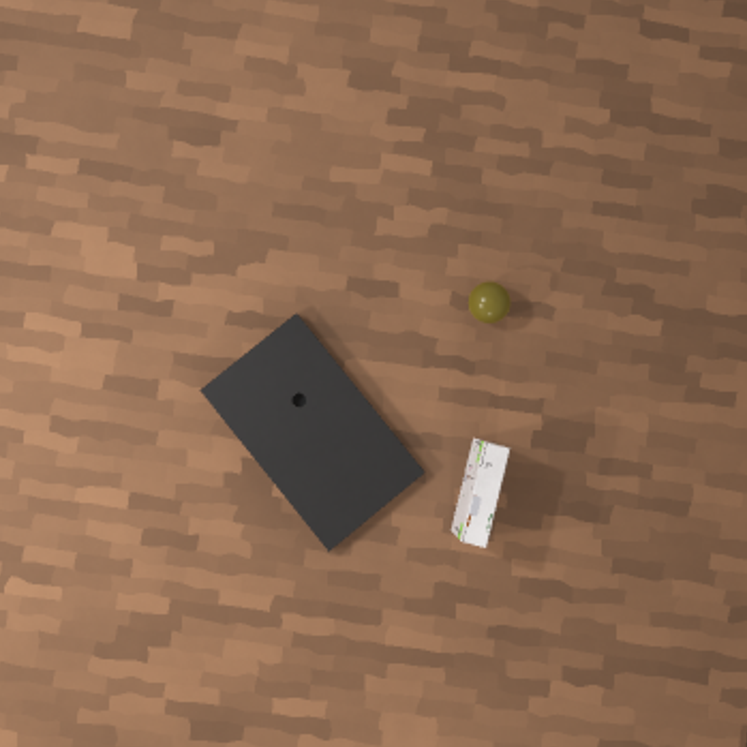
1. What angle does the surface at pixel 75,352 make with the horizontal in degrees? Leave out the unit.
0
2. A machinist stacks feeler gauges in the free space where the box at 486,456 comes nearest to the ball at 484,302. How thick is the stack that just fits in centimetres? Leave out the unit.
10.5
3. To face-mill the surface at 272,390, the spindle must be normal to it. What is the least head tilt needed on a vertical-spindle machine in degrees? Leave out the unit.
0
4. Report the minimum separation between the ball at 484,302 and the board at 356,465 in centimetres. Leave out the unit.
12.3
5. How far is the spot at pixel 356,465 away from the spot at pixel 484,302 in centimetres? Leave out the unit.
18.6
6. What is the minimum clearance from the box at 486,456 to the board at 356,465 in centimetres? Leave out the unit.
3.7
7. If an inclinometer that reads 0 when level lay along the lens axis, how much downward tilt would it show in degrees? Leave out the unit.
87
